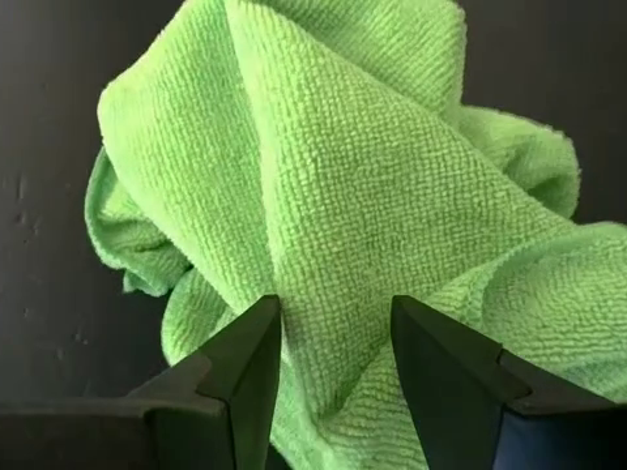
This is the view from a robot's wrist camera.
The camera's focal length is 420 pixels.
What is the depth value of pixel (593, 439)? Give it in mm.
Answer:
Looks like 43 mm.
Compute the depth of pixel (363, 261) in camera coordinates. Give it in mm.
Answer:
Roughly 108 mm from the viewpoint.
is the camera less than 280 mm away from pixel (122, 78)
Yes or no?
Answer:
yes
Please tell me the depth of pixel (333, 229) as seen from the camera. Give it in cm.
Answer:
10.6 cm, roughly.
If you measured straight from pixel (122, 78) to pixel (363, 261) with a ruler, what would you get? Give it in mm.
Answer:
97 mm or so.
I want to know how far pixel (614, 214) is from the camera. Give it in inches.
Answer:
About 6.0 in.
